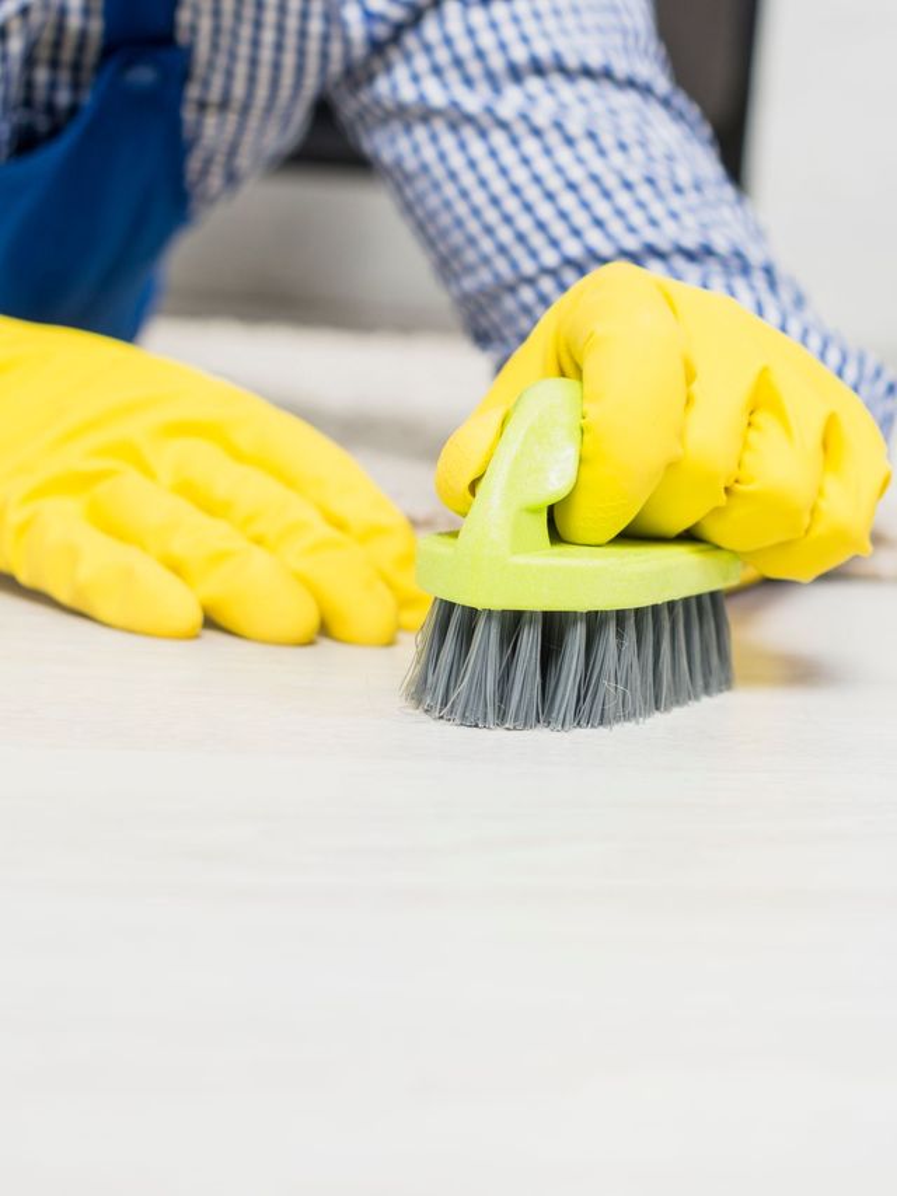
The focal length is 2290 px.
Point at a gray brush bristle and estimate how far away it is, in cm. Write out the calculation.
Location: (568, 663)
Edges: (408, 675), (730, 652)
Apparent size = √((730 − 408)² + (675 − 652)²) = 323 px
Actual size ≈ 11.0 cm
Depth = focal length × actual size ÷ apparent size = 2290 × 11.0 ÷ 323 = 78.0 cm
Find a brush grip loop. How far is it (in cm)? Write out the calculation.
Location: (526, 476)
Edges: (474, 567), (569, 379)
Apparent size = √((569 − 474)² + (567 − 379)²) = 211 px
Actual size ≈ 6.9 cm
Depth = focal length × actual size ÷ apparent size = 2290 × 6.9 ÷ 211 = 74.9 cm
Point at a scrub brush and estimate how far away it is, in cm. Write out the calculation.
Location: (561, 600)
Edges: (471, 511), (681, 704)
Apparent size = √((681 − 471)² + (704 − 511)²) = 285 px
Actual size ≈ 9.6 cm
Depth = focal length × actual size ÷ apparent size = 2290 × 9.6 ÷ 285 = 77.1 cm
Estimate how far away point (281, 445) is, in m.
0.915
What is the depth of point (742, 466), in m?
0.786
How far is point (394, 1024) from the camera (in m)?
0.578
